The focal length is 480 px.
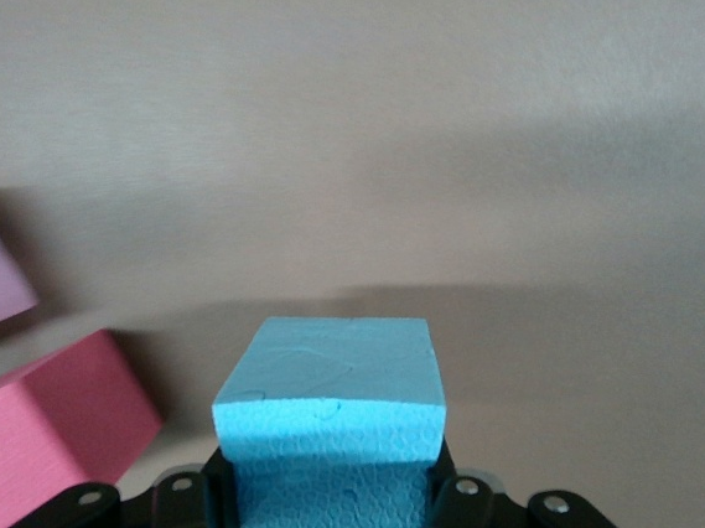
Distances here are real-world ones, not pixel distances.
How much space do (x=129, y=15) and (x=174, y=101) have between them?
0.124 feet

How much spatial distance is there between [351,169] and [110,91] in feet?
0.362

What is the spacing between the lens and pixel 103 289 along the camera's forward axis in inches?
9.29

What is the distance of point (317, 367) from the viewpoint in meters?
0.138

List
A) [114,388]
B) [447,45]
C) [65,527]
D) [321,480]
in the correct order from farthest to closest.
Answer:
1. [114,388]
2. [447,45]
3. [321,480]
4. [65,527]

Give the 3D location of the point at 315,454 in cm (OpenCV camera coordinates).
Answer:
(-1.0, 5.0, 12.6)

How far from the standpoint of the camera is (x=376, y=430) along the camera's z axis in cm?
12.3

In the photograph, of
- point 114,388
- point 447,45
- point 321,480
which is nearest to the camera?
point 321,480

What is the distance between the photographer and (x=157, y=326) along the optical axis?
23.9 centimetres

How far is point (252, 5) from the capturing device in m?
0.204

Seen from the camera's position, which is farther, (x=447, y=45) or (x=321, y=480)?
(x=447, y=45)

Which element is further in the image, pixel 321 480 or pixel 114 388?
pixel 114 388

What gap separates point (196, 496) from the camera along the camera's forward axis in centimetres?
10.9

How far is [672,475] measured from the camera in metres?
0.247

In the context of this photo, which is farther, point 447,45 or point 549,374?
point 549,374

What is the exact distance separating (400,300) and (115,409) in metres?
0.144

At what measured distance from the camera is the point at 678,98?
20.4cm

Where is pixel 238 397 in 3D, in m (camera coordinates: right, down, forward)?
(-0.030, 0.035, 0.125)

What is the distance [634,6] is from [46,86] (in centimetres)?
25.4

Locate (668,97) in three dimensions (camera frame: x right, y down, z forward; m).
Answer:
(0.138, -0.073, 0.204)

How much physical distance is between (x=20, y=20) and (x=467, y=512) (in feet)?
0.826

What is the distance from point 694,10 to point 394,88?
0.128 meters

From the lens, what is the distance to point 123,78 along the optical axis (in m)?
0.213
